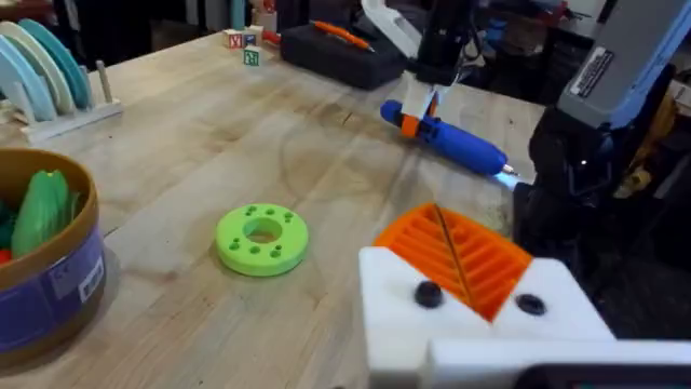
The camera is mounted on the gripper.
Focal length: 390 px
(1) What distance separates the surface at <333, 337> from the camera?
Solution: 12.7 in
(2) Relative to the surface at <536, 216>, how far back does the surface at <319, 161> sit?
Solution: 3.8 in
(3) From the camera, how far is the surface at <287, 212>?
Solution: 16.2 in
